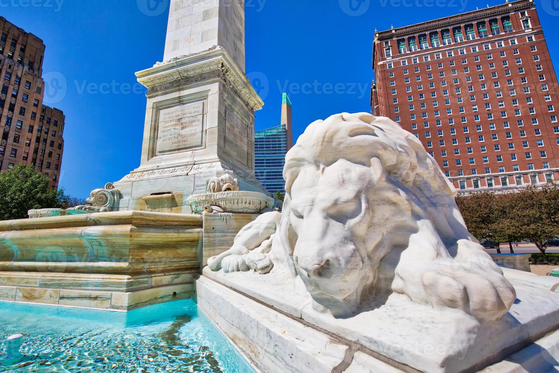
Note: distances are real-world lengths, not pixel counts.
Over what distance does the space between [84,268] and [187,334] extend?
241 centimetres

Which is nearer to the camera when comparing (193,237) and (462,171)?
(193,237)

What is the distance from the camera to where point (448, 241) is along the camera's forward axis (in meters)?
1.92

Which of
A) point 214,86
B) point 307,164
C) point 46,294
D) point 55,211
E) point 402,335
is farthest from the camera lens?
point 214,86

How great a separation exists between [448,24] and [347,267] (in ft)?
238

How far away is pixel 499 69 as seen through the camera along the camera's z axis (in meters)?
50.4

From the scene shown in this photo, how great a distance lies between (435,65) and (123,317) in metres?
66.5

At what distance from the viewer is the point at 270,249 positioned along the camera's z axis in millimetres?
3311

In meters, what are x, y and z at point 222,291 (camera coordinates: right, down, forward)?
(-0.61, 1.13, 2.85)

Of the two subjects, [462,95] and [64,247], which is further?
[462,95]

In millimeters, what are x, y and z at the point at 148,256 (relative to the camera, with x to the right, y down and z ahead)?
(-1979, 1063, 4016)

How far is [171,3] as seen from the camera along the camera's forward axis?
9.27 metres

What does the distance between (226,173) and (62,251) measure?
3064 millimetres

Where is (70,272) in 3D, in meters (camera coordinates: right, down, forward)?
(-3.22, 1.32, 4.07)

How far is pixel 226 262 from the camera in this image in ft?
11.0

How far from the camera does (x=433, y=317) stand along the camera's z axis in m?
1.24

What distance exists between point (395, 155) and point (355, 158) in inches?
11.5

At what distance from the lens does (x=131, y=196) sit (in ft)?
21.8

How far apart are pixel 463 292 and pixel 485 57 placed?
6887cm

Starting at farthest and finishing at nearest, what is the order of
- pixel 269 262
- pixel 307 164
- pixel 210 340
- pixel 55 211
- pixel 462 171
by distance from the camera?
pixel 462 171
pixel 55 211
pixel 269 262
pixel 210 340
pixel 307 164

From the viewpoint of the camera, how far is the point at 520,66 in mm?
49000

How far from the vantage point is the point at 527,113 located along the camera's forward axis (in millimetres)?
46531

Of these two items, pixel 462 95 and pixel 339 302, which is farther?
pixel 462 95
